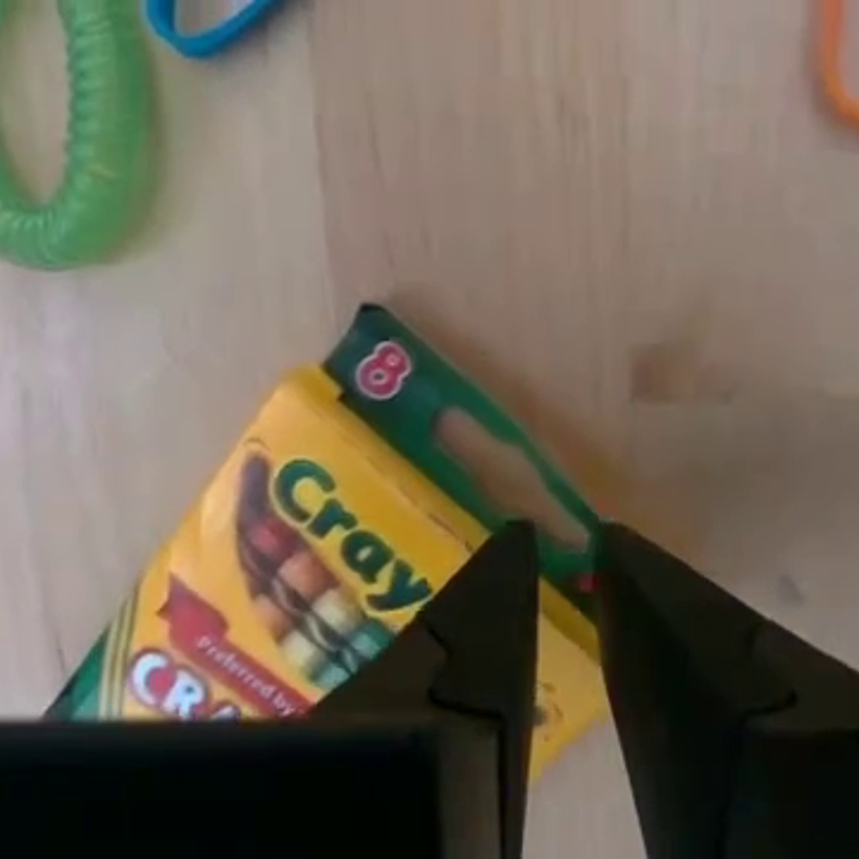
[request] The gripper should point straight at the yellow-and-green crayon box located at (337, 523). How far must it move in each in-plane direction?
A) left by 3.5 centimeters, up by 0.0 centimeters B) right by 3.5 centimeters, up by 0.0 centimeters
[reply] A) left by 3.5 centimeters, up by 0.0 centimeters
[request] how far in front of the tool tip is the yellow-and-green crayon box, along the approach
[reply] 0.9 centimeters
